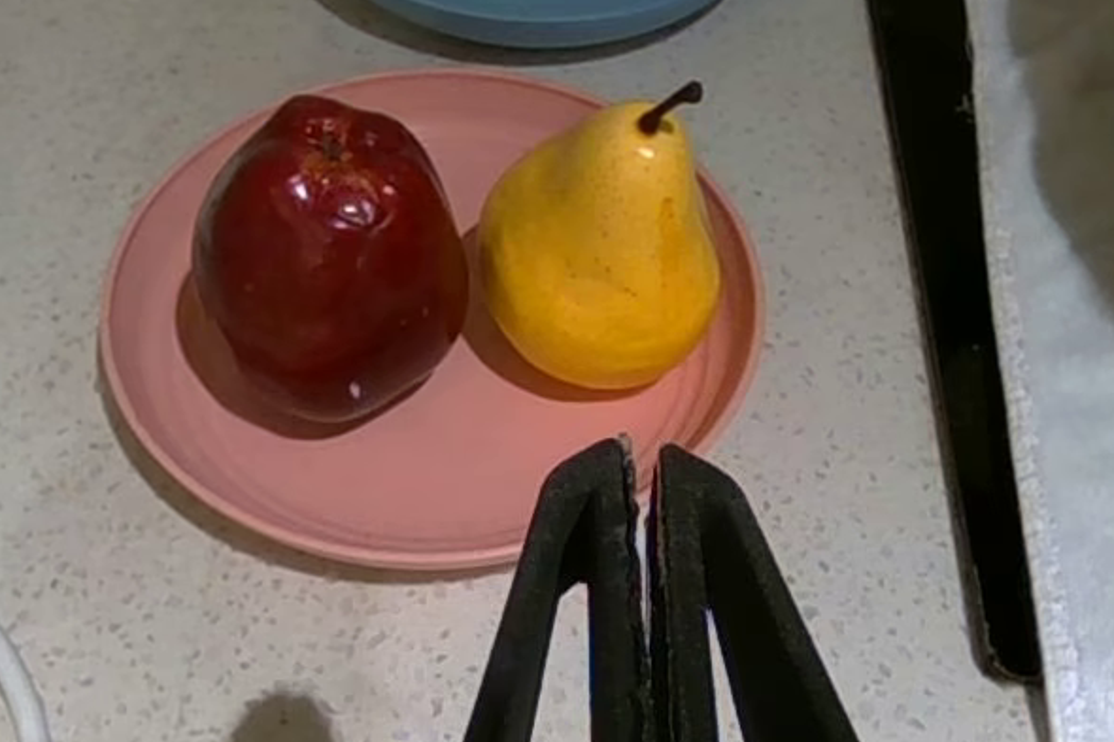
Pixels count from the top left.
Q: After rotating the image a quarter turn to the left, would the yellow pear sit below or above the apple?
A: above
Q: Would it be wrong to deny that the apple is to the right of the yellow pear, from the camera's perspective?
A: no
